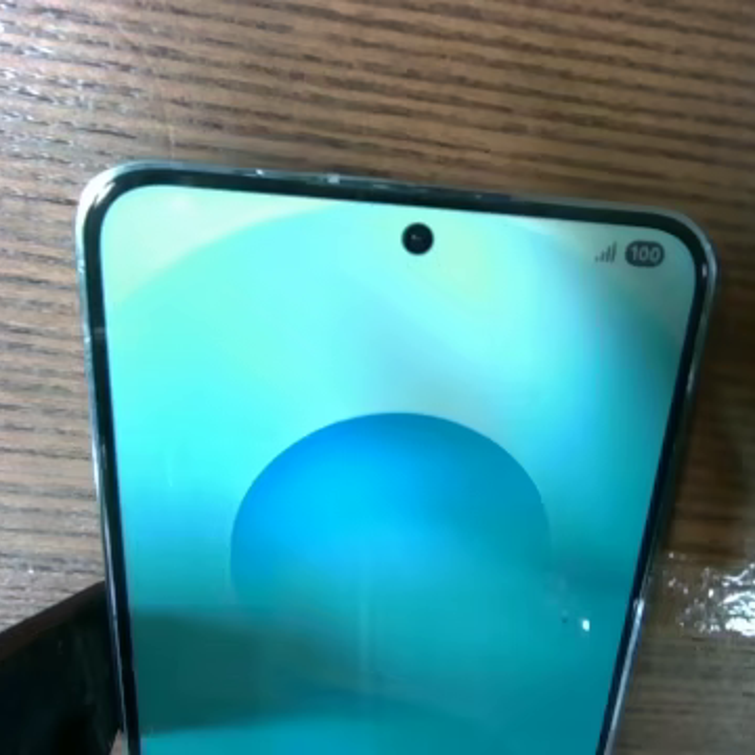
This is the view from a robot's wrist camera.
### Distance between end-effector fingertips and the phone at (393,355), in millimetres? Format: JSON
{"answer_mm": 40}

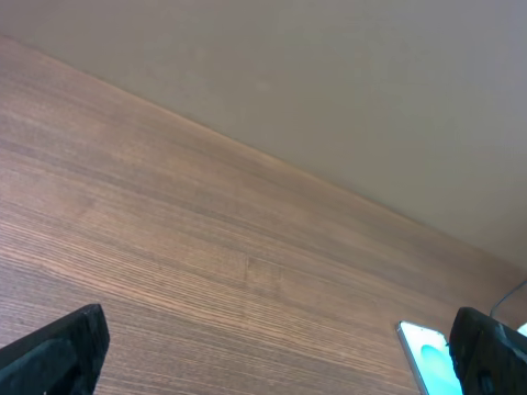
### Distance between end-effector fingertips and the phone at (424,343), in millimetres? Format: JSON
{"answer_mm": 364}

